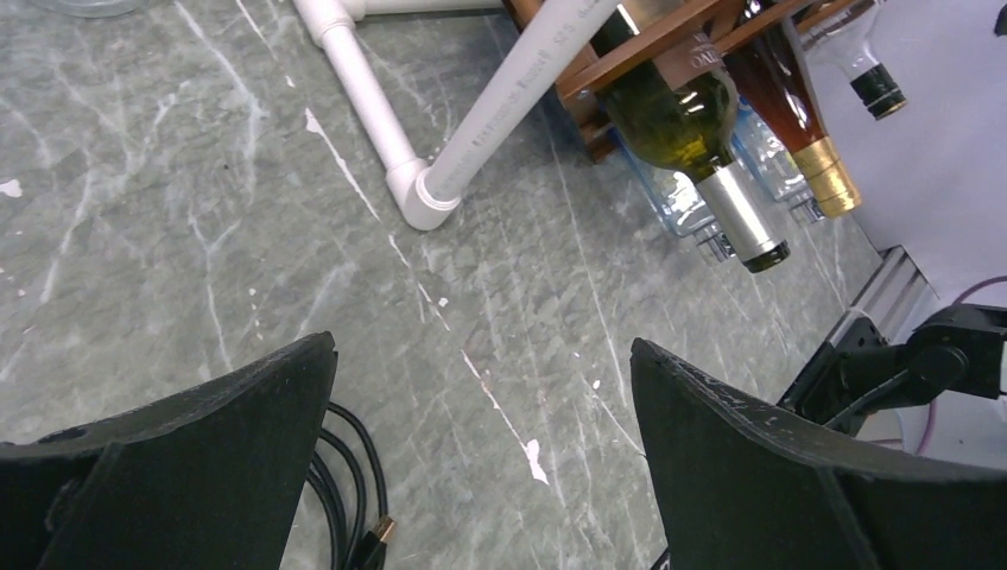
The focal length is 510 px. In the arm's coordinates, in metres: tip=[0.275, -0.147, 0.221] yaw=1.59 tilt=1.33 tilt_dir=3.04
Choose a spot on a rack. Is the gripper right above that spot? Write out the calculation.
Rack: at (593, 71)
Where the gripper would land: (352, 435)
Error right in the image ≈ 0.074 m
Error up in the image ≈ 0.175 m
Image right, in the arm's axes = (cos(yaw), sin(yaw)) = (cos(1.59), sin(1.59)) = (-0.019, 1.000)
Image up, in the arm's axes = (-sin(yaw), cos(yaw)) = (-1.000, -0.019)
Move = error right × image right + error up × image up = 0.074 × (-0.019, 1.000) + 0.175 × (-1.000, -0.019) = (-0.176, 0.071) m
Goal = tip + move = (0.275, -0.147) + (-0.176, 0.071) = (0.099, -0.076) m
Distance to move = √((-0.176)² + 0.071²) = 0.190 m
Lined up (within 0.02 m)? 0.190 ≥ 0.02, so no
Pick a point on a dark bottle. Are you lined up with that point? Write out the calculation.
Dark bottle: at (767, 70)
Where the gripper would land: (352, 435)
Error right in the image ≈ 0.263 m
Error up in the image ≈ 0.282 m
Image right, in the arm's axes = (cos(yaw), sin(yaw)) = (cos(1.59), sin(1.59)) = (-0.019, 1.000)
Image up, in the arm's axes = (-sin(yaw), cos(yaw)) = (-1.000, -0.019)
Move = error right × image right + error up × image up = 0.263 × (-0.019, 1.000) + 0.282 × (-1.000, -0.019) = (-0.287, 0.258) m
Goal = tip + move = (0.275, -0.147) + (-0.287, 0.258) = (-0.012, 0.111) m
Distance to move = √((-0.287)² + 0.258²) = 0.386 m
Lined up (within 0.02 m)? 0.386 ≥ 0.02, so no
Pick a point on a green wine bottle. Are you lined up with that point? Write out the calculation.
Green wine bottle: at (669, 103)
Where the gripper would land: (352, 435)
Error right in the image ≈ 0.132 m
Error up in the image ≈ 0.179 m
Image right, in the arm's axes = (cos(yaw), sin(yaw)) = (cos(1.59), sin(1.59)) = (-0.019, 1.000)
Image up, in the arm's axes = (-sin(yaw), cos(yaw)) = (-1.000, -0.019)
Move = error right × image right + error up × image up = 0.132 × (-0.019, 1.000) + 0.179 × (-1.000, -0.019) = (-0.182, 0.129) m
Goal = tip + move = (0.275, -0.147) + (-0.182, 0.129) = (0.093, -0.018) m
Distance to move = √((-0.182)² + 0.129²) = 0.223 m
Lined up (within 0.02 m)? 0.223 ≥ 0.02, so no
